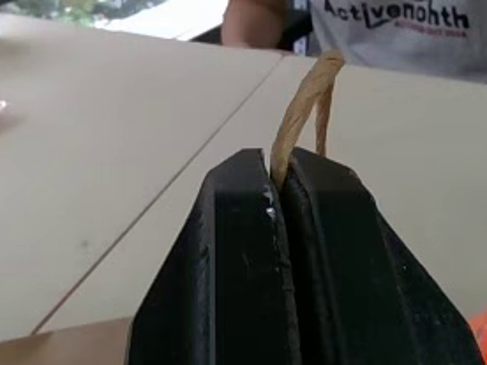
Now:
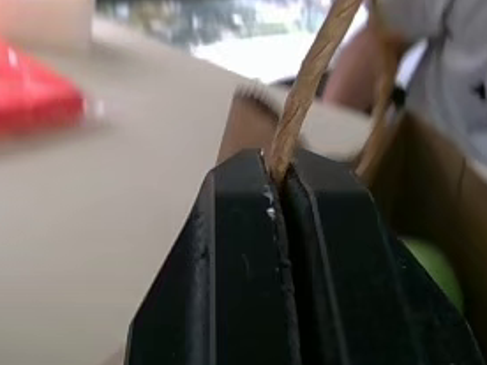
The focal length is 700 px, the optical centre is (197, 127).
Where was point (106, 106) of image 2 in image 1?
[10, 102]
